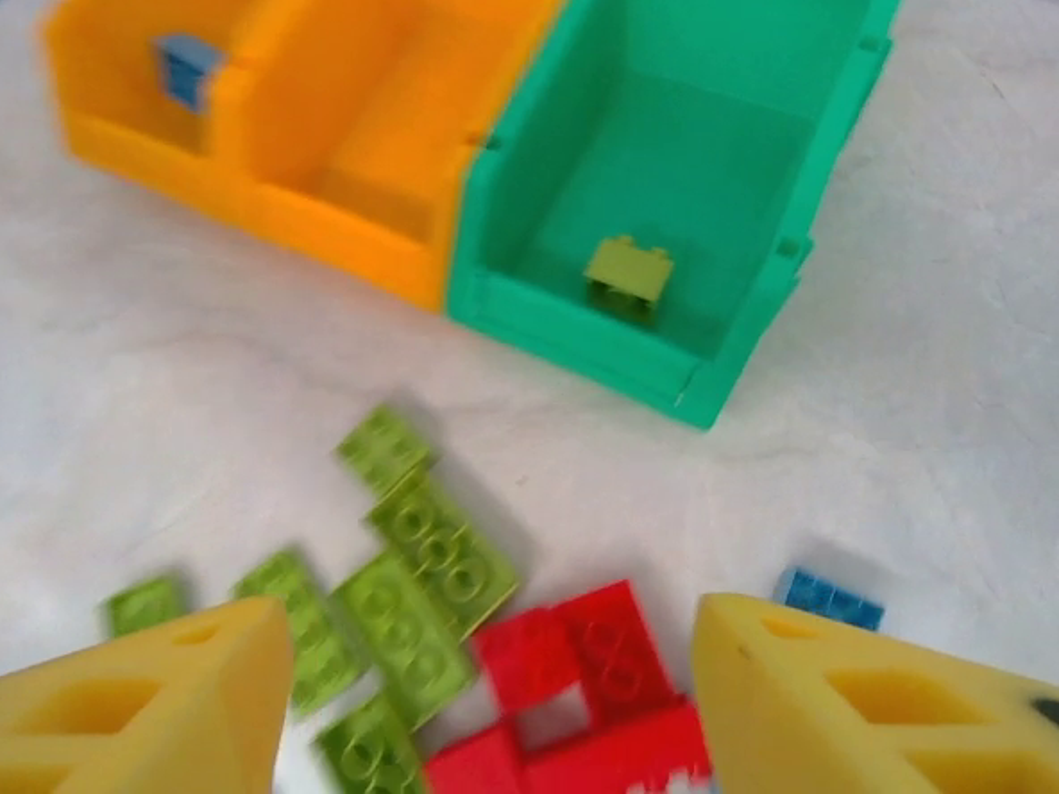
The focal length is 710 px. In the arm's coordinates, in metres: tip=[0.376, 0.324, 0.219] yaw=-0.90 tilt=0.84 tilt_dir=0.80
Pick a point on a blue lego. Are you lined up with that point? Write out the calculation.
Blue lego: pixel (190, 59)
Going straight down, the gripper lands at: (560, 636)
Error right in the picture ≈ -0.181 m
Error up in the picture ≈ 0.288 m
Picture right, in the arm's axes = (cos(yaw), sin(yaw)) = (cos(-0.90), sin(-0.90)) = (0.622, -0.783)
Picture up, in the arm's axes = (-sin(yaw), cos(yaw)) = (0.783, 0.622)
Move = error right × picture right + error up × picture up = -0.181 × (0.622, -0.783) + 0.288 × (0.783, 0.622) = (0.113, 0.321) m
Target = tip + move = (0.376, 0.324) + (0.113, 0.321) = (0.489, 0.645) m
Distance to move = √(0.113² + 0.321²) = 0.340 m
Lined up (within 0.02 m)? 0.340 ≥ 0.02, so no
